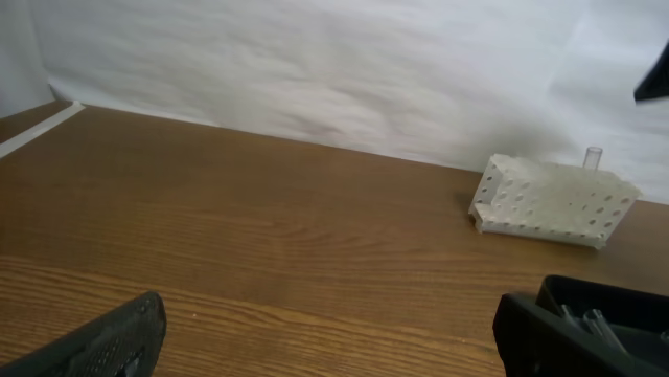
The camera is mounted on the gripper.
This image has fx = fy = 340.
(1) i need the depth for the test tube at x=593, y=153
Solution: It's about 59.7 centimeters away.
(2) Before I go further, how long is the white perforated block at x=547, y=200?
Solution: Roughly 19.0 centimeters at its longest.
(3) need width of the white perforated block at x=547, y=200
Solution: The white perforated block at x=547, y=200: about 10.3 centimeters.
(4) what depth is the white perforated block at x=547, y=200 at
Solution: Estimated at 44.2 centimeters.
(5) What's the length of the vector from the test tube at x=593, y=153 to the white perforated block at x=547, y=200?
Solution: roughly 25.4 centimeters
